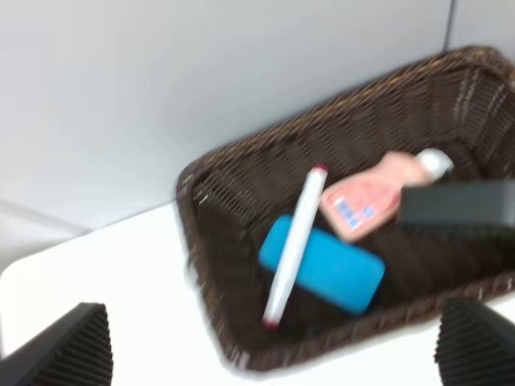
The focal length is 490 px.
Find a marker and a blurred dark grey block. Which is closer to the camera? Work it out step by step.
Marker: pixel (295, 245), depth ~ 42.4 cm
Blurred dark grey block: pixel (459, 205), depth ~ 35.7 cm
Compare the depths: 35.7 < 42.4
Answer: blurred dark grey block
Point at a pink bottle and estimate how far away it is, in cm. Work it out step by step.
Location: (366, 197)
Edge pixels: (329, 222), (442, 152)
Apparent size = sqrt((442 - 329)**2 + (222 - 152)**2) = 133 px
Actual size ~ 11.5 cm
Distance = focal length * actual size / apparent size = 490 * 11.5 / 133 = 42.4 cm
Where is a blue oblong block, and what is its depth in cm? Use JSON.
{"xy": [334, 277], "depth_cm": 42.9}
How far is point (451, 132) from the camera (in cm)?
44.7
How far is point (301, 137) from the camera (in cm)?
42.2
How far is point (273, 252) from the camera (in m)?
0.44
